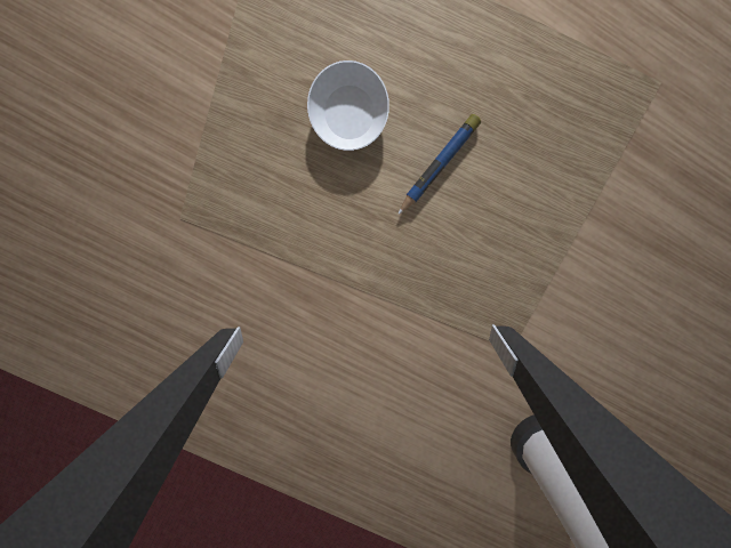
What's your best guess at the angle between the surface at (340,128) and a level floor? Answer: 0 degrees
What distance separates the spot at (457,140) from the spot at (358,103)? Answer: 11.8 centimeters
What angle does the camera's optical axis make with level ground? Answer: 78 degrees
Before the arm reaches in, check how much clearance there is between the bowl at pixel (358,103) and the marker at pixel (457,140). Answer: 6.6 centimeters
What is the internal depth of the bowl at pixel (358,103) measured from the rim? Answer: 2.1 centimeters
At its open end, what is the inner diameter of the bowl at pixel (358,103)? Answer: 8.4 centimeters
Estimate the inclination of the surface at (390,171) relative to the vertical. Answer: 90 degrees
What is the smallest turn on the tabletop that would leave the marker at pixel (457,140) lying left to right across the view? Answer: 51 degrees
